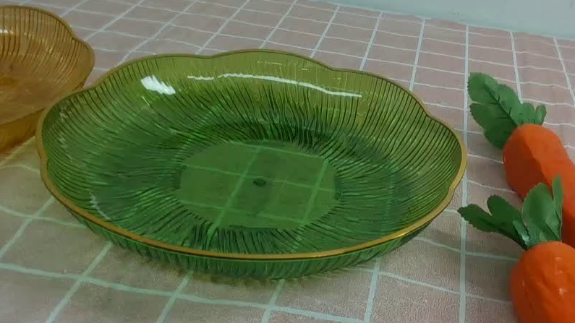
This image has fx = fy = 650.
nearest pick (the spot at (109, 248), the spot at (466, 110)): the spot at (109, 248)
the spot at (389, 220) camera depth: 15 inches
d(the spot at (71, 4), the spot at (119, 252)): 16 inches
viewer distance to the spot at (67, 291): 13 inches
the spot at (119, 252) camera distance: 14 inches
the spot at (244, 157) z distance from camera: 18 inches
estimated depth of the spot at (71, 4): 27 inches
